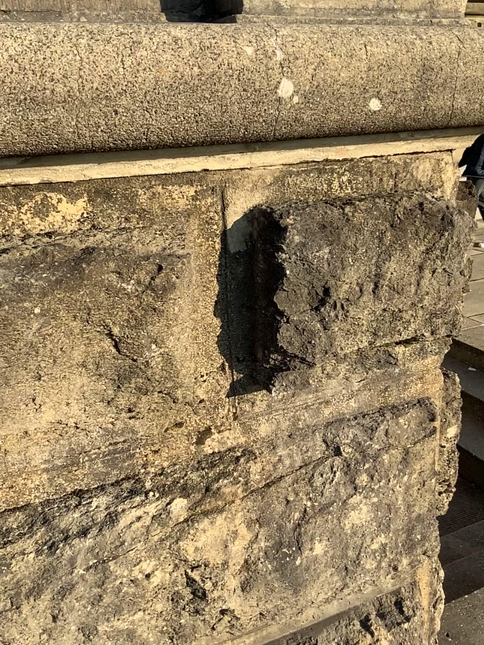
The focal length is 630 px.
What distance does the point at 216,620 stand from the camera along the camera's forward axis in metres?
1.11

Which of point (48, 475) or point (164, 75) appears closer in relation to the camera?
point (164, 75)

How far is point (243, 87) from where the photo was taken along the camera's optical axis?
781mm

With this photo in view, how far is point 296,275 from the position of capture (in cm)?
95

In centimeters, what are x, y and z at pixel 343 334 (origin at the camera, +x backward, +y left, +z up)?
(-102, -17, -2)

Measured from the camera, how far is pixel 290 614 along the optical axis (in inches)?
47.2

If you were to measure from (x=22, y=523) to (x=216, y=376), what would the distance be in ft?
1.22

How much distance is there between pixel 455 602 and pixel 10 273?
2.07 m

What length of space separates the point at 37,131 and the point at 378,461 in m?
0.85

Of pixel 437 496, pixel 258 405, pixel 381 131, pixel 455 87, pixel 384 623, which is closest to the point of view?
pixel 455 87

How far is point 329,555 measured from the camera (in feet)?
3.87

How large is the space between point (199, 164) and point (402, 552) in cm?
88

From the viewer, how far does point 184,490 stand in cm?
103

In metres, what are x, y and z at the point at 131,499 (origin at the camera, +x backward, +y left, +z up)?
(-1.00, 0.17, -0.28)

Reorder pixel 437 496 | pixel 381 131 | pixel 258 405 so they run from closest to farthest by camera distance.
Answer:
pixel 381 131 < pixel 258 405 < pixel 437 496

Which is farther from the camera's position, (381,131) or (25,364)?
(381,131)

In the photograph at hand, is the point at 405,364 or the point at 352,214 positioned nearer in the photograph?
the point at 352,214

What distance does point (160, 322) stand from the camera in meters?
0.86

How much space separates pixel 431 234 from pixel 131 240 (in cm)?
50

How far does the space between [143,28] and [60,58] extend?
0.12 metres

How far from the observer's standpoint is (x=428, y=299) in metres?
1.07

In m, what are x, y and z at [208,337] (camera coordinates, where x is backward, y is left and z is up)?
(-1.03, 0.06, -0.02)

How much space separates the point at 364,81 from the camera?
85cm
